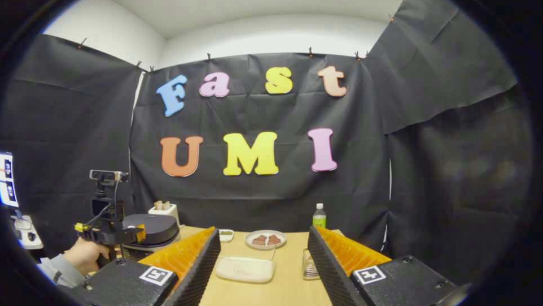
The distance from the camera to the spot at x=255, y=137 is 121.8 centimeters.
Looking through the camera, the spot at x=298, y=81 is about 126.9 centimeters away.
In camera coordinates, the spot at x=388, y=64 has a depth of 91.8 centimeters.
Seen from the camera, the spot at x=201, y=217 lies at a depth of 107.4 centimeters.
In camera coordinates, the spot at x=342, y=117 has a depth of 115.9 centimeters.
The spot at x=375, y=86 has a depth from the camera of 114.1 centimeters.
